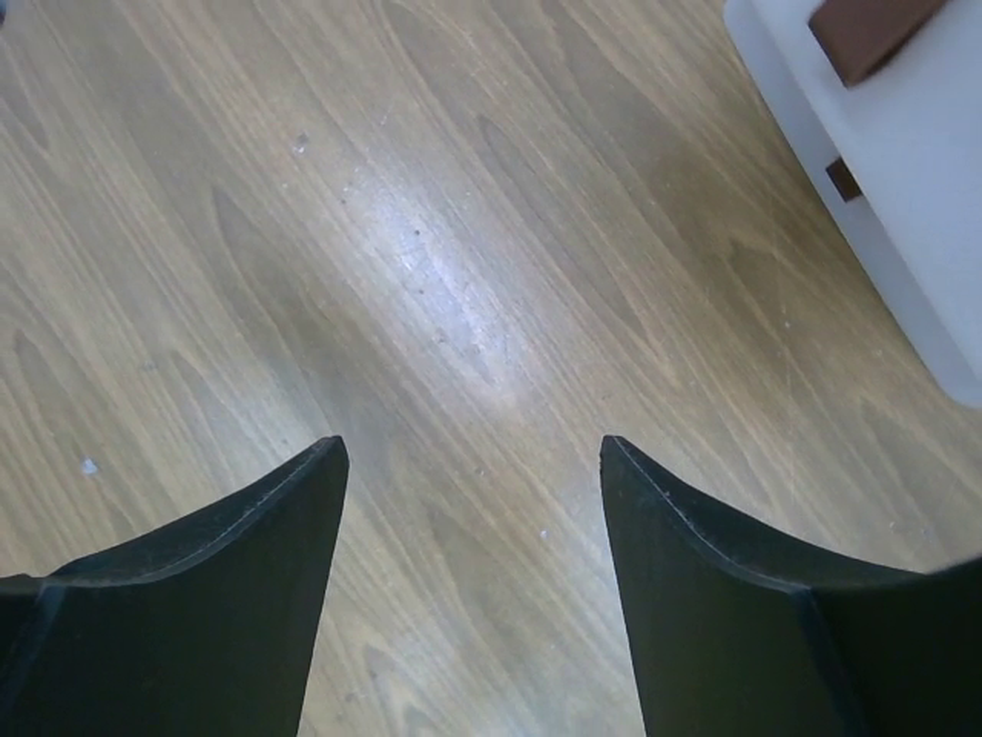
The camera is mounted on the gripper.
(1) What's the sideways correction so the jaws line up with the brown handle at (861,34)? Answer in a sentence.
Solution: The side offset from the fingertips to the brown handle at (861,34) works out to 3.6 in right.
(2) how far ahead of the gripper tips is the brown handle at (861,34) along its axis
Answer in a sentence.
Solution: The fingertips would come level with the brown handle at (861,34) after a forward move of 2.7 in.
